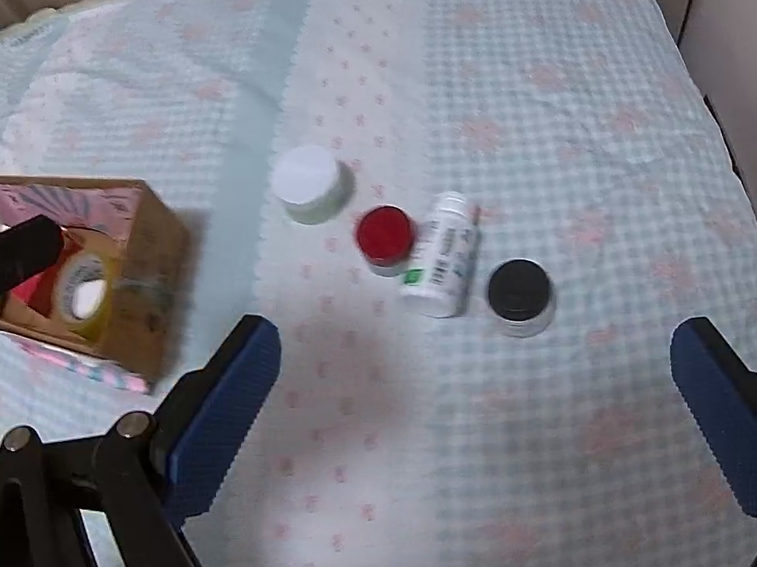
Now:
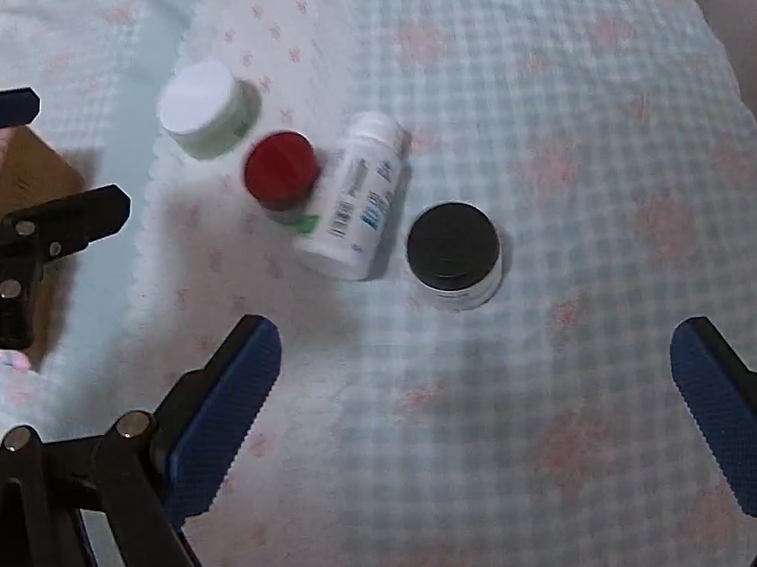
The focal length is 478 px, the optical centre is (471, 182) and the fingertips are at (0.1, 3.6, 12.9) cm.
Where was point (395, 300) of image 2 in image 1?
[474, 331]
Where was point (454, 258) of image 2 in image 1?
[519, 299]
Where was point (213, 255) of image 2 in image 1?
[324, 300]
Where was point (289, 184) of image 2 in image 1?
[395, 246]
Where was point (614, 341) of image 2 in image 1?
[635, 357]
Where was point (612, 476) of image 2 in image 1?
[636, 455]
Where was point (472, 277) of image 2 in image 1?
[532, 313]
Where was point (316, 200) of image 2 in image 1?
[416, 258]
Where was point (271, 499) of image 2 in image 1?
[380, 482]
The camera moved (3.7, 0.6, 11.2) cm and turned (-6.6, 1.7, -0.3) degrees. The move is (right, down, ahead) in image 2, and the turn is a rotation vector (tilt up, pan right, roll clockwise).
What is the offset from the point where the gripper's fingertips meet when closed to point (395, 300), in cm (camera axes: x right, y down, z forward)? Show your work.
Match in image 1: (474, 331)
Lens distortion: small
Corrected for the turn = (474, 331) rotated by (6.6, -1.7, 0.3) degrees = (459, 272)
Parallax in x = 459 − 395 = 64 px
Pixels from centre = 459 − 471 = -12 px
Depth = (focal length × move right − pixels from centre × move ahead) ÷ parallax = (478 × 3.7 − (-12) × 11.2) ÷ 64 = (1768.6 − (-134.4)) ÷ 64 = 1903 ÷ 64 = 29.7 cm
Right of the camera ≈ -4.9 cm
Down from the camera ≈ 7.6 cm
From the fingertips = (right, down, depth) − fingertips = (-4.9, 7.6, 29.7) − (0.1, 3.6, 12.9) = (-5.0, 4.0, 16.8) cm
Would closing now pinch that exact spot? no
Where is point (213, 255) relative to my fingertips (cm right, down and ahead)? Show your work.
Match in image 1: (324, 300)
Lens distortion: too large to triangulate
Estimated depth ≈ 29.6 cm
Right of the camera ≈ -18.0 cm
Down from the camera ≈ 5.1 cm
From the fingertips = (right, down, depth) − fingertips = (-18.0, 5.1, 29.6) − (0.1, 3.6, 12.9) = (-18.1, 1.5, 16.7) cm
Would closing now pinch that exact spot? no
